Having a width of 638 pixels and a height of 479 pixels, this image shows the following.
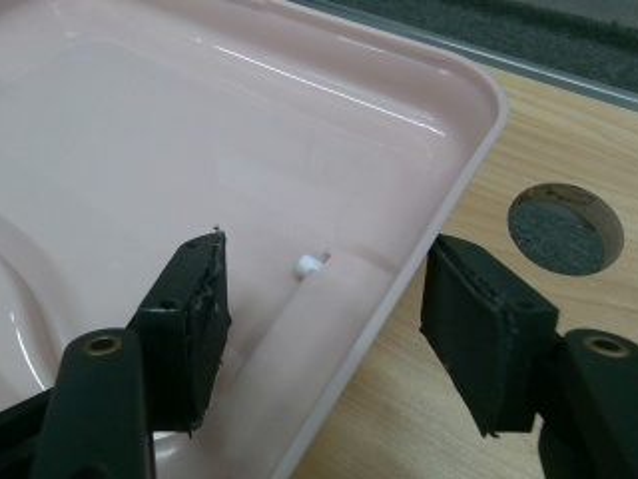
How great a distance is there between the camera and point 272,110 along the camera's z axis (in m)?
0.180

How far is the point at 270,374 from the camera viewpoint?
0.389 feet

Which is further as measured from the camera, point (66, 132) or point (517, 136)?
point (517, 136)

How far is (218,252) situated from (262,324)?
55mm

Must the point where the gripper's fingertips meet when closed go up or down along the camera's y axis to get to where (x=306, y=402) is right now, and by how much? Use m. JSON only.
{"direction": "down", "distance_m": 0.035}

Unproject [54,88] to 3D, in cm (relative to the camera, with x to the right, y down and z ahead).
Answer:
(-12.0, -6.8, 18.8)

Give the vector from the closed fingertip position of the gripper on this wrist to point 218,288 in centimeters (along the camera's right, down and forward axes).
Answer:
(-2.2, 0.4, -2.5)

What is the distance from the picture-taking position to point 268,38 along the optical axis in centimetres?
17.8

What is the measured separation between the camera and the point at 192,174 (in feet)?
0.565

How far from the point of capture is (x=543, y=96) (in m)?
0.247

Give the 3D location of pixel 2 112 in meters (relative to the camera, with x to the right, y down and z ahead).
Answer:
(-0.140, -0.056, 0.182)

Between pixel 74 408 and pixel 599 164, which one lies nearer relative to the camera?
pixel 74 408

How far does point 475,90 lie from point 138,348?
0.128 metres

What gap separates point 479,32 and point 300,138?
114.7 centimetres

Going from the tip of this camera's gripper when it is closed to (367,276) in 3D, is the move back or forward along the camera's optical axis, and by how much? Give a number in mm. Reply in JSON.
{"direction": "forward", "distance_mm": 24}

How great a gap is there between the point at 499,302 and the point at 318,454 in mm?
126

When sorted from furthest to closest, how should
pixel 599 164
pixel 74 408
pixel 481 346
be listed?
1. pixel 599 164
2. pixel 481 346
3. pixel 74 408

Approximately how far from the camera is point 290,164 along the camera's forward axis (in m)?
0.172

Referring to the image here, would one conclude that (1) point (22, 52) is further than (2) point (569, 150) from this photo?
No

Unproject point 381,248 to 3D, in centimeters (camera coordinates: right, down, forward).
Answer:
(2.1, 0.3, 15.2)

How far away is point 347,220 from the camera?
16.2 centimetres

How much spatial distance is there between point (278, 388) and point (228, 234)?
66 mm

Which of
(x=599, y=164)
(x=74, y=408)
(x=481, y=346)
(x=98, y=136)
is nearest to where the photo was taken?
(x=74, y=408)

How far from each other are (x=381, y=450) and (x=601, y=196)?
157 millimetres

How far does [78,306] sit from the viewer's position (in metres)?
0.155

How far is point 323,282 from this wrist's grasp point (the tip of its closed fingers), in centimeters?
2.5

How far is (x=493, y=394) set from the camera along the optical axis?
2.96 inches
